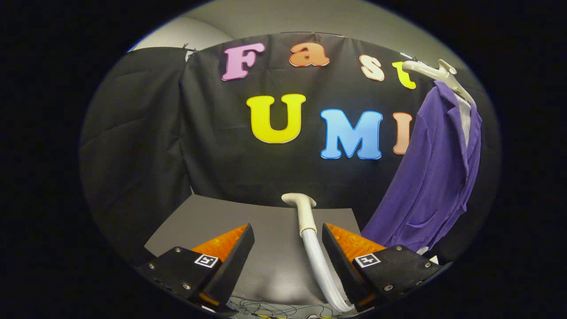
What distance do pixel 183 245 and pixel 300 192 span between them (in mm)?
741

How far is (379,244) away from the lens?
28.7cm

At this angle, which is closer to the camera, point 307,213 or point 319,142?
point 307,213

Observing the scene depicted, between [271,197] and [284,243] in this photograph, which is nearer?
[284,243]

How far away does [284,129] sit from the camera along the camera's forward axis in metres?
0.77

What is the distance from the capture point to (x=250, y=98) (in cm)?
69.8

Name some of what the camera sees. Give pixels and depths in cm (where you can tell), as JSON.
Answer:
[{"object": "grey table", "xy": [212, 217], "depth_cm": 33.4}, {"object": "garment steamer", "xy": [305, 213], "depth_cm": 29.4}, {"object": "purple jacket", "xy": [433, 177]}, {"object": "whitish ribbed hose", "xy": [321, 266], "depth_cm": 15.7}, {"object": "pale hanger", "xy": [436, 73]}]

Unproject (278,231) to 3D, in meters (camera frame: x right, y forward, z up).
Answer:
(-0.020, 0.306, -0.178)

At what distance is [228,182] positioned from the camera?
846 mm

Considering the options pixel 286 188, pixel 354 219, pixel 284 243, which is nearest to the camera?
pixel 284 243

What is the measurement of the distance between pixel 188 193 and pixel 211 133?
0.47m

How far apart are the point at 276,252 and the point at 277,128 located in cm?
68.2

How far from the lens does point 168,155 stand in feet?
2.06

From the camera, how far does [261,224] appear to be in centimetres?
32.8

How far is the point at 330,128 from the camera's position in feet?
2.39

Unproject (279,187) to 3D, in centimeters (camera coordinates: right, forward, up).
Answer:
(-4.6, 88.1, -15.4)

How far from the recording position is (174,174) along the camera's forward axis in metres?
0.67

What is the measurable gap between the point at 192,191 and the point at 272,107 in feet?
2.62
